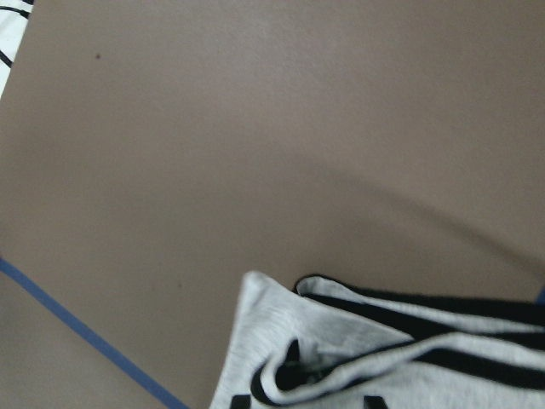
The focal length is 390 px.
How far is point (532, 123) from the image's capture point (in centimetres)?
20.3

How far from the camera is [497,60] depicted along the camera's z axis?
0.682ft

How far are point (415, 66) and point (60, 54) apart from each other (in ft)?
0.861

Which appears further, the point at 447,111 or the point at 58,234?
the point at 58,234

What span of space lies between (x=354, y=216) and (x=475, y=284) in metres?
0.073

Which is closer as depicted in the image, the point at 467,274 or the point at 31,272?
the point at 467,274

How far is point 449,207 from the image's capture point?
214mm

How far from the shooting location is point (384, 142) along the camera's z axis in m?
0.225

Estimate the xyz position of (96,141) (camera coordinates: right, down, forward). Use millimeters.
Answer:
(-132, -46, 294)

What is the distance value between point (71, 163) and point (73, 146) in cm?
1.3

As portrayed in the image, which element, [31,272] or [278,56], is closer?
[278,56]

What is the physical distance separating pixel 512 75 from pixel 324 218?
12.5cm

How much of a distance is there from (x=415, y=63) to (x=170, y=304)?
0.218m

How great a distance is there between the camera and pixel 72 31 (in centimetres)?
30.1

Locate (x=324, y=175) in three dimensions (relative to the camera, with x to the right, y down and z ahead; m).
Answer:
(0.030, -0.016, 0.236)

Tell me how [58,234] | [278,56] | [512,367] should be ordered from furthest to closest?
[58,234], [278,56], [512,367]

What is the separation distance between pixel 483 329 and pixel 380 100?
0.447 ft

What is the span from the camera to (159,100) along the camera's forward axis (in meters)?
0.276

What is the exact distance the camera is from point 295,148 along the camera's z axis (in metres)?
0.242

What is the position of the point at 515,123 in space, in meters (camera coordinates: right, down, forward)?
(0.126, -0.042, 0.205)

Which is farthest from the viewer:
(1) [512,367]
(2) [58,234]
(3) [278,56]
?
(2) [58,234]

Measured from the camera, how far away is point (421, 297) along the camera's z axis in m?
0.219

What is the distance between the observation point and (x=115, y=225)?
0.944 feet
